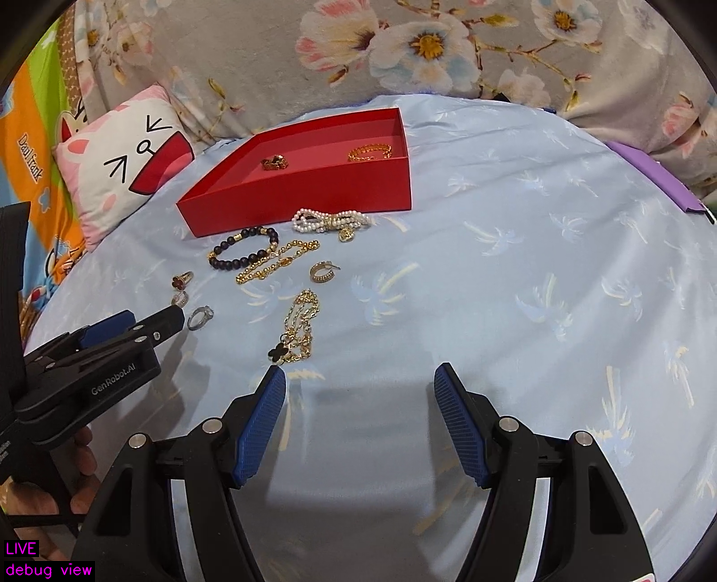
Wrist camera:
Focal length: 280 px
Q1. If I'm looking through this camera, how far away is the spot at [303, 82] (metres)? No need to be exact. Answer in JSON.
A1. {"value_m": 0.46}

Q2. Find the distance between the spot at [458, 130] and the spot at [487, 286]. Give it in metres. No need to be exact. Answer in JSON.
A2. {"value_m": 0.33}

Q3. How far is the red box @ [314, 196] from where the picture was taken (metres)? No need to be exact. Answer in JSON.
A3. {"value_m": 0.23}

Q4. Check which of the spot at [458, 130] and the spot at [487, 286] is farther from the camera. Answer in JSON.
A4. {"value": "spot at [458, 130]"}

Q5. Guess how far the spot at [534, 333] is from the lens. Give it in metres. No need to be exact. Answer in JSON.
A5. {"value_m": 0.13}

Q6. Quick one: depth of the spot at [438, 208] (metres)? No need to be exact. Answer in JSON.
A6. {"value_m": 0.23}

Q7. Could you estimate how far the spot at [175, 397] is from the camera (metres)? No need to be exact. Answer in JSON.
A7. {"value_m": 0.14}

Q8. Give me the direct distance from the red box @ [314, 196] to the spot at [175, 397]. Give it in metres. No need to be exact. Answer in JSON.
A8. {"value_m": 0.19}

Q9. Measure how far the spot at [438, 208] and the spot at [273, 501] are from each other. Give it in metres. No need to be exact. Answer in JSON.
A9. {"value_m": 0.24}

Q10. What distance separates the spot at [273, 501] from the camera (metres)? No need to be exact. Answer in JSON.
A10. {"value_m": 0.10}

